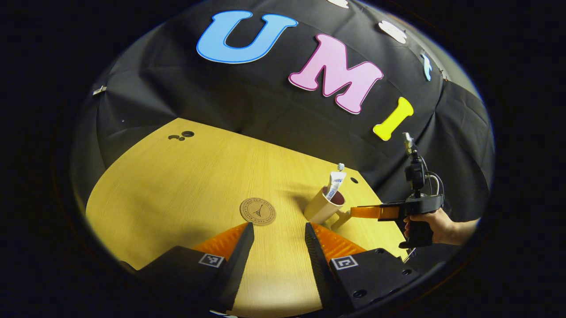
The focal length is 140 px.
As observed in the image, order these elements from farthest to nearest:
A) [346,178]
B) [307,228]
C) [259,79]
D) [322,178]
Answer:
1. [346,178]
2. [322,178]
3. [259,79]
4. [307,228]

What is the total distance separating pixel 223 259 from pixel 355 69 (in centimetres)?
69.0

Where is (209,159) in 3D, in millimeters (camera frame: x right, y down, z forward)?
(-233, -16, 406)

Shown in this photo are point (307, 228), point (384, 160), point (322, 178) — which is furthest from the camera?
point (384, 160)

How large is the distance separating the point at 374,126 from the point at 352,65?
0.364 meters

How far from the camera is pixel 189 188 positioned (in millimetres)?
283

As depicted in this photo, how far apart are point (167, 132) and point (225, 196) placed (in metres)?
0.391

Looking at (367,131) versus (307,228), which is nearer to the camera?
(307,228)

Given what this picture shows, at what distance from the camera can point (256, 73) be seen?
0.410 m

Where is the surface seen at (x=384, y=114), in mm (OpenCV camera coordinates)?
(511, -282, 545)

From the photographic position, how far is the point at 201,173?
1.126 ft

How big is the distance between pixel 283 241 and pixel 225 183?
0.223m

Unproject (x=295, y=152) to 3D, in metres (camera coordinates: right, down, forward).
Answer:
(0.061, -0.066, 0.715)

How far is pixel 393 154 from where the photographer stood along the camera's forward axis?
725 mm

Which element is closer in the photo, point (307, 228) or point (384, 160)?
point (307, 228)

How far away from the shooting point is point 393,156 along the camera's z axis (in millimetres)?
737

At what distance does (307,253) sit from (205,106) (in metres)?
0.684

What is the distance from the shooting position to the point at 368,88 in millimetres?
457

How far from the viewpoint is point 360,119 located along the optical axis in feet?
1.895

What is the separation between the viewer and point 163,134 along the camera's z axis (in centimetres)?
38.1

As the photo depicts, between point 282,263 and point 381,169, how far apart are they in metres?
0.914

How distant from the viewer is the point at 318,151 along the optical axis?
2.390ft

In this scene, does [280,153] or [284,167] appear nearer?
[284,167]
